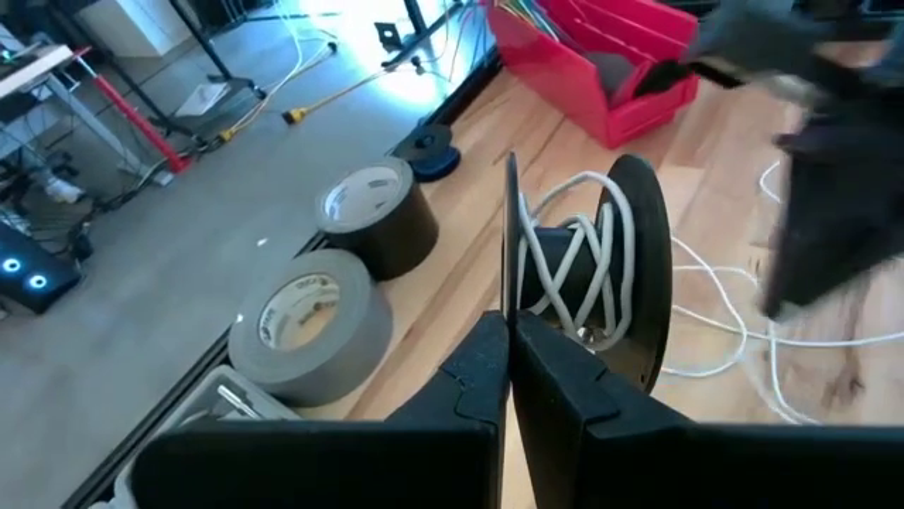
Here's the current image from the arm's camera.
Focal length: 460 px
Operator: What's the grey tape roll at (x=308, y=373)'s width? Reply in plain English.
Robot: Around 122 mm across.
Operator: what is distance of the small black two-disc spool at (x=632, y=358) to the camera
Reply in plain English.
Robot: Looks like 122 mm.
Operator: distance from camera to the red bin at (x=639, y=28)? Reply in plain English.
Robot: The red bin at (x=639, y=28) sits about 522 mm away.
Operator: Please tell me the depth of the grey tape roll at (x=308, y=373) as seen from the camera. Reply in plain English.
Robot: Depth: 354 mm.
